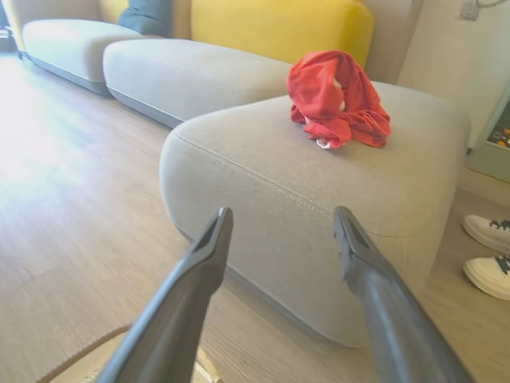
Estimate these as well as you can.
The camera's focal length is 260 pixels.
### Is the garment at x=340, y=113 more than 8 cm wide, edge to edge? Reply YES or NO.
YES

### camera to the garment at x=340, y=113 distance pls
48 cm

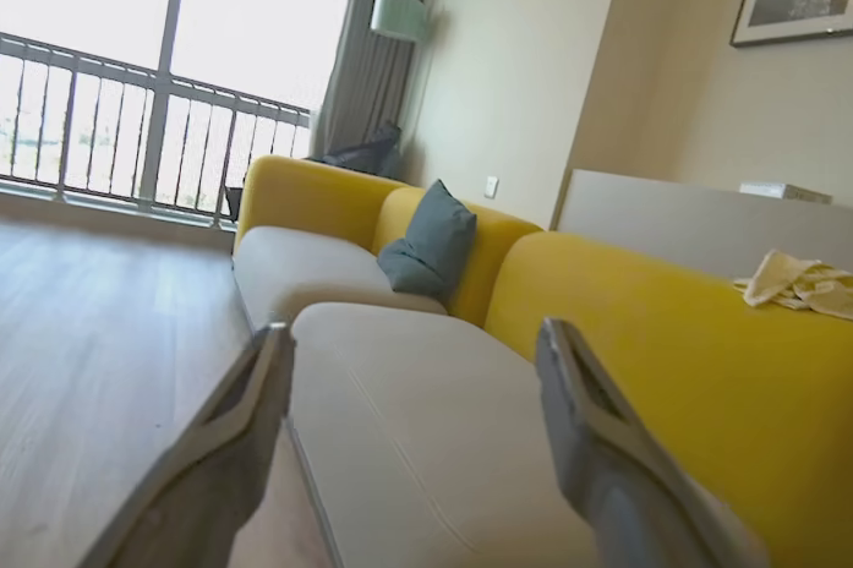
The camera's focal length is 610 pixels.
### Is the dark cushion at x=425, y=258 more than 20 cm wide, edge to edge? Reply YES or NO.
YES

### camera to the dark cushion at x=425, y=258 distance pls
187 cm

